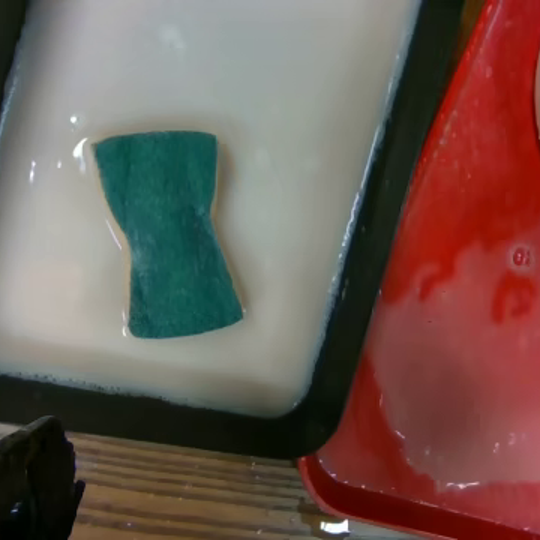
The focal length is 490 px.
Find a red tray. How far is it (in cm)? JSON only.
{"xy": [518, 324], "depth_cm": 31.3}
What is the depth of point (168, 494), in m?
0.258
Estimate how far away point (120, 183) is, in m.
0.226
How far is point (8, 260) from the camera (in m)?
0.216
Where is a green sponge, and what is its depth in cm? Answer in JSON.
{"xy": [158, 165], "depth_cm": 23.0}
